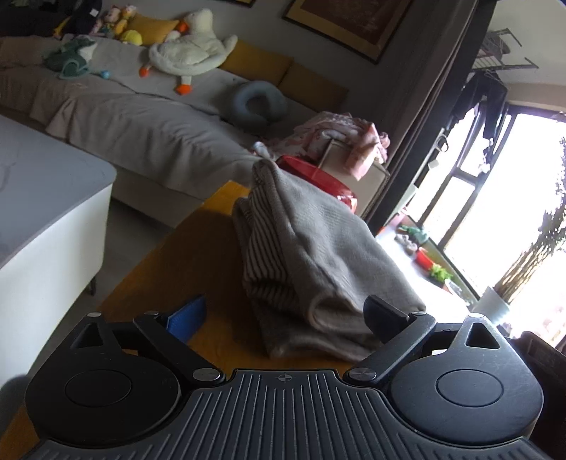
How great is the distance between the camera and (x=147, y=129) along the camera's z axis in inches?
33.57

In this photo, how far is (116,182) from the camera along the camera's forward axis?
945 mm

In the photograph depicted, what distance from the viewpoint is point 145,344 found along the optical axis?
0.078m

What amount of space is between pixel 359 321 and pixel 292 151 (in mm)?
886

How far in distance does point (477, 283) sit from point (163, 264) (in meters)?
2.924

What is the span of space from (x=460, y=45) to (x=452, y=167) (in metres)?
2.825

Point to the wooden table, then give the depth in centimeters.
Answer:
(191,255), 22.7 centimeters

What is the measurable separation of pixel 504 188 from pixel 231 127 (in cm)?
282.7

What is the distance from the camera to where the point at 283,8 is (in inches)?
50.63

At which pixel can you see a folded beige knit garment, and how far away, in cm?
(311,258), 16.9 cm

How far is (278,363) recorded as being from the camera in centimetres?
17.2

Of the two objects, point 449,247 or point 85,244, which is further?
point 449,247

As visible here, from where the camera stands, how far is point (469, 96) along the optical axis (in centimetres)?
203.0

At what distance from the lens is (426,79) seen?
36.44 inches

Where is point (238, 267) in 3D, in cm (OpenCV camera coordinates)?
(-4.2, 3.1, 24.6)

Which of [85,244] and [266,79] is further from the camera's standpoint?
[266,79]

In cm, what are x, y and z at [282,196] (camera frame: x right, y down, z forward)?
(0.0, -3.3, 22.8)

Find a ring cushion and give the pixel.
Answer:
[258, 103]

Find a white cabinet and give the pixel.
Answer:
(46, 212)

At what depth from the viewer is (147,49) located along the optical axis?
1224mm

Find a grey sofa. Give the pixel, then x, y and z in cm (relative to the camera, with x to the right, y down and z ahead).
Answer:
[141, 120], at (-54.9, -44.2, 85.3)

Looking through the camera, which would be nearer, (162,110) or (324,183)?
(324,183)
